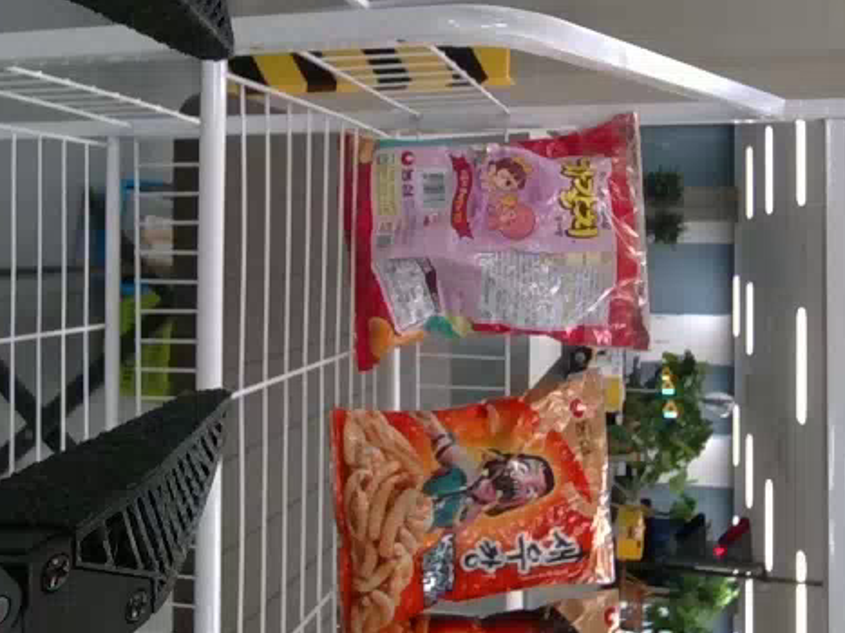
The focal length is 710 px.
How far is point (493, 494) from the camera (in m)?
0.507
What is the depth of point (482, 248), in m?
0.497
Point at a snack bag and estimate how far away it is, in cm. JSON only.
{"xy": [487, 237], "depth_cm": 49.8}
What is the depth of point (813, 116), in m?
0.536
